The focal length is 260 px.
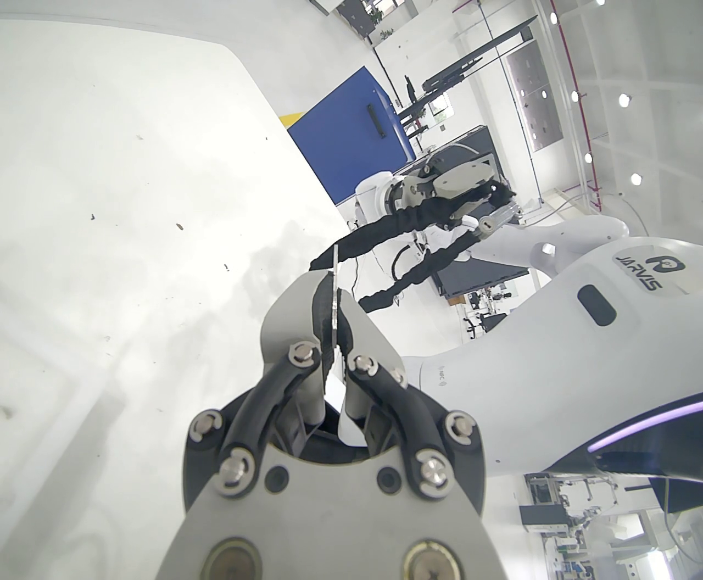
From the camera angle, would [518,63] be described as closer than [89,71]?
No

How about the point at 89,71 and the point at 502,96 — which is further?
the point at 502,96

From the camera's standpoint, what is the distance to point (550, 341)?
344mm

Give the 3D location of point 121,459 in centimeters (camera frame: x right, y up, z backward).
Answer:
(-19.2, -14.8, -22.0)

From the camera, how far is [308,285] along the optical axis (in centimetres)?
12.0

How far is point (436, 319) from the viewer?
448.9 centimetres

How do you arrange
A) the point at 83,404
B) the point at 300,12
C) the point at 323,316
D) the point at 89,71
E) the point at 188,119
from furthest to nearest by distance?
the point at 300,12 > the point at 188,119 > the point at 89,71 > the point at 83,404 > the point at 323,316

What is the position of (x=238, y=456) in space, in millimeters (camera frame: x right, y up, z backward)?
(-23, -39, -62)

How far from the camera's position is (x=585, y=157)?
4.530 meters

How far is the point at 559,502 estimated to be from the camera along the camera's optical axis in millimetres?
4033

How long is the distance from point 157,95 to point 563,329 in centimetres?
69.0

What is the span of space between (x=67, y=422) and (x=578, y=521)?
6.940m

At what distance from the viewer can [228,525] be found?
51 millimetres

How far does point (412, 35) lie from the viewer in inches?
183.97

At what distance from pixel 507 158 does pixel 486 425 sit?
20.607 ft

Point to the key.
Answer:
(335, 285)

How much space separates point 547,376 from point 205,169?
1.951 ft

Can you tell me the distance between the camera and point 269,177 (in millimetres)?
580
